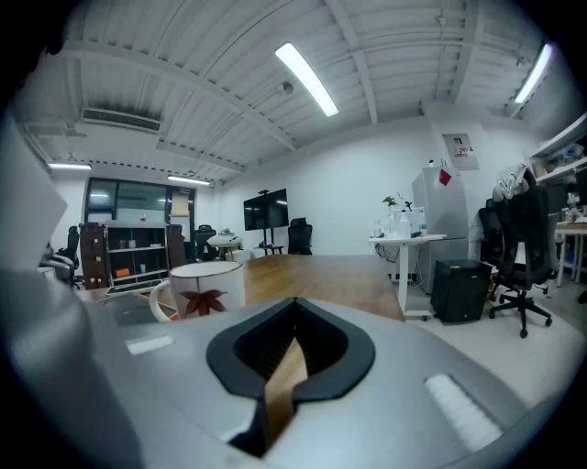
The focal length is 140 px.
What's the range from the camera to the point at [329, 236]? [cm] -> about 247.7cm
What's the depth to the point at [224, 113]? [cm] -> about 177.4cm
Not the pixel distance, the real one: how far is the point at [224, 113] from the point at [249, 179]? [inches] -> about 77.6in
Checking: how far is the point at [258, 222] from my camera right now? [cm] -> about 293.9cm
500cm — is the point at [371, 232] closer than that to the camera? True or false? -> true
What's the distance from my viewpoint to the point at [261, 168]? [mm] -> about 3431mm
